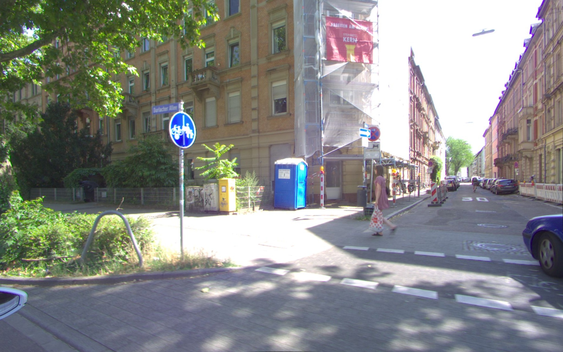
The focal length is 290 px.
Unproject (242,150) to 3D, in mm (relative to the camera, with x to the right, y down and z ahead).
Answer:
(-2599, -1983, 18928)

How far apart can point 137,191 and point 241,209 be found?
9299mm

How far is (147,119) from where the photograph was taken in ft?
82.0

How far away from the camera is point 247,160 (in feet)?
61.6

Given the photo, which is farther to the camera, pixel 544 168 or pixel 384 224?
pixel 544 168

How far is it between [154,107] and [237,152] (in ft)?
46.2

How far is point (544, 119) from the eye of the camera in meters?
27.7

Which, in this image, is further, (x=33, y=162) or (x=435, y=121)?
(x=435, y=121)

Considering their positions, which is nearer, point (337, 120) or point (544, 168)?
point (337, 120)

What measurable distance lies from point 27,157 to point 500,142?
70.3m

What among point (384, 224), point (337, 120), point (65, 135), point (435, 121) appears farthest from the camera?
point (435, 121)

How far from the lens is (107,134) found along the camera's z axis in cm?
2766

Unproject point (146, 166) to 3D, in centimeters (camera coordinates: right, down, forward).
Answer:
(-687, -73, 1463)

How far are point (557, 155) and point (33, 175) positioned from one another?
4166 centimetres

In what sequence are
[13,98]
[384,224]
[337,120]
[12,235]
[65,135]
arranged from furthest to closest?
1. [65,135]
2. [337,120]
3. [13,98]
4. [384,224]
5. [12,235]

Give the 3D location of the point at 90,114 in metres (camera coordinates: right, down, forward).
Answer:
(-19.34, -6.48, 29.06)

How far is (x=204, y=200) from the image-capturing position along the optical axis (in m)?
11.5

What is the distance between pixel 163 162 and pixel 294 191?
736cm

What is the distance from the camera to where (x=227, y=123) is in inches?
769

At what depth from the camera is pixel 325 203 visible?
16332mm

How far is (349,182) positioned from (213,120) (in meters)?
10.5

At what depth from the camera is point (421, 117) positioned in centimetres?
4356

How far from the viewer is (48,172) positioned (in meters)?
21.3
